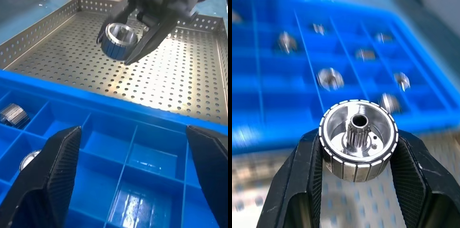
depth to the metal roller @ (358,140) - 8.3cm
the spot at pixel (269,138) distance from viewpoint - 13.0cm
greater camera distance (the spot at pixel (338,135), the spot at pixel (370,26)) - the spot at pixel (370,26)
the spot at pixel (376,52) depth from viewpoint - 28.6cm
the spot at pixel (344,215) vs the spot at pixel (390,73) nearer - the spot at pixel (344,215)
